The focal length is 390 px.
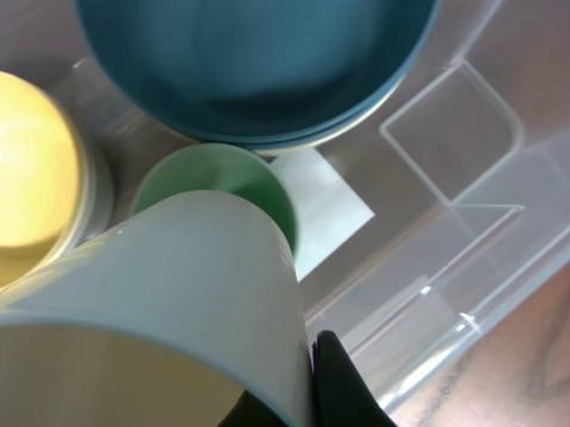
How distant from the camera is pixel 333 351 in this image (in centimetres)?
7.9

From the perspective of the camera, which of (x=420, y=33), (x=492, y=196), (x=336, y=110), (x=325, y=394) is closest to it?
(x=325, y=394)

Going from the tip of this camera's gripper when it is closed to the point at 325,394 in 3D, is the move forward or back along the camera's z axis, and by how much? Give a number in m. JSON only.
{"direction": "back", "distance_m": 0.032}

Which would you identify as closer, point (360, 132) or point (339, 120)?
point (339, 120)

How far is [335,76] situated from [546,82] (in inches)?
6.11

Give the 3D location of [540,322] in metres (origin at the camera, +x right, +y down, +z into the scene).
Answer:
(0.167, 0.071, 0.243)

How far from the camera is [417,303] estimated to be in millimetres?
248

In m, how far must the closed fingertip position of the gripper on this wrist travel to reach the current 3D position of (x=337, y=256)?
0.161

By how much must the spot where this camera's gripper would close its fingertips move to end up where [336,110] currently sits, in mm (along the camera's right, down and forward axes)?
(24, -85, 97)

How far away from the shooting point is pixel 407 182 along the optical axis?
25.5cm

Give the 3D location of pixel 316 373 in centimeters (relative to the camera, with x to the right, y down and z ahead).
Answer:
(0.6, 2.9, 7.0)

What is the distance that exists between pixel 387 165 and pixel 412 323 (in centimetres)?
10.5

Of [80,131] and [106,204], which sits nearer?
[80,131]

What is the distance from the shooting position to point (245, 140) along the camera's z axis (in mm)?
170

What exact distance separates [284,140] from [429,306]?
0.153m

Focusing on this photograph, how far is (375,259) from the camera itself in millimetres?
251

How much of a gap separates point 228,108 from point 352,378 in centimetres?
18.9

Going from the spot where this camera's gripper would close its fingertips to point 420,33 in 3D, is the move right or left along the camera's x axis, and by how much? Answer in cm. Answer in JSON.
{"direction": "right", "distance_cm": 5.6}

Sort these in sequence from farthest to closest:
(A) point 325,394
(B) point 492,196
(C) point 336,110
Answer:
(B) point 492,196, (C) point 336,110, (A) point 325,394

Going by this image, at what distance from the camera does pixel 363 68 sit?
0.211 m

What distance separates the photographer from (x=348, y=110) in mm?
168

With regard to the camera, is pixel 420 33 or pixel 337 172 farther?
pixel 337 172

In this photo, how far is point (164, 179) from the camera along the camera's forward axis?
0.173 m

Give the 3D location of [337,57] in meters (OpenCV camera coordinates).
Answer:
(0.031, -0.092, 0.226)

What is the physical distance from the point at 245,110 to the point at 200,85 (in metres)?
0.030

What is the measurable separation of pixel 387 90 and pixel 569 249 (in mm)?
92

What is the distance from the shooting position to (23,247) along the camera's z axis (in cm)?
24.0
